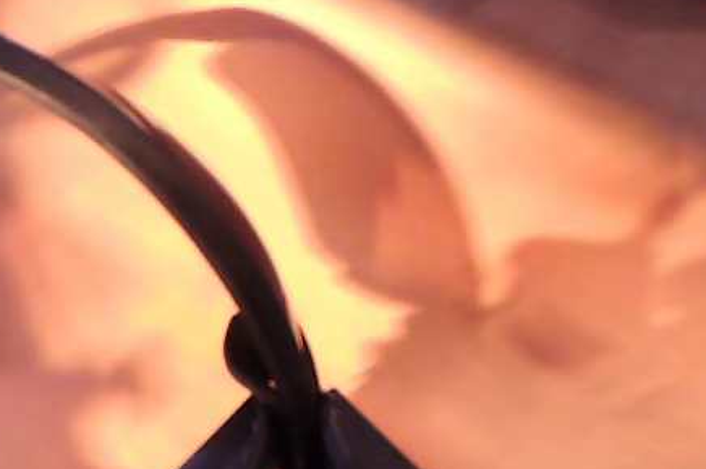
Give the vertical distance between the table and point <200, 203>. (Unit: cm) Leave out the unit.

5.9

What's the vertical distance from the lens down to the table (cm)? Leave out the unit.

14.1

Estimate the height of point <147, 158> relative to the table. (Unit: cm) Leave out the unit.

6.1

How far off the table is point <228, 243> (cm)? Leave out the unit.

5.8

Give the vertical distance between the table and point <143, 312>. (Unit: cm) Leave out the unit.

0.0

